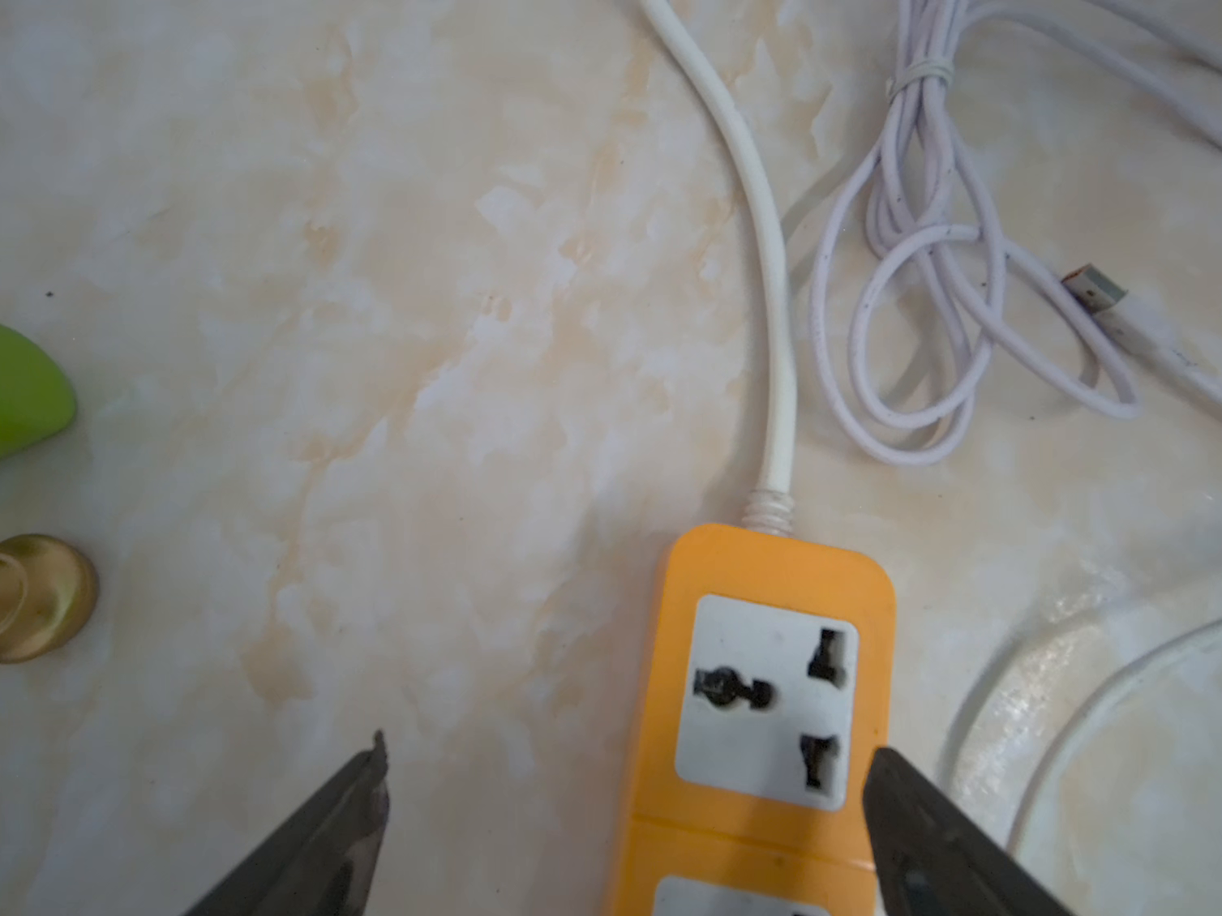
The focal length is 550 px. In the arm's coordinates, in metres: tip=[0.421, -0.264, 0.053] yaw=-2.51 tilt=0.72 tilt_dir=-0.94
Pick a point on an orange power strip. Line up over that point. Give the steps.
Orange power strip: pixel (760, 740)
Spot straight below the gripper: (630, 771)
Error right in the image ~ 0.024 m
Error up in the image ~ 0.004 m
Image right, in the arm's axes = (cos(yaw), sin(yaw)) = (cos(-2.51), sin(-2.51)) = (-0.807, -0.590)
Image up, in the arm's axes = (-sin(yaw), cos(yaw)) = (0.590, -0.807)
Move = error right * image right + error up * image up = 0.024 * (-0.807, -0.590) + 0.004 * (0.590, -0.807) = (-0.017, -0.017) m
New position = tip + move = (0.421, -0.264) + (-0.017, -0.017) = (0.404, -0.281) m
Distance to move = sqrt((-0.017)**2 + (-0.017)**2) = 0.024 m
Lined up before the move (within 0.02 m)? 0.024 >= 0.02, so no
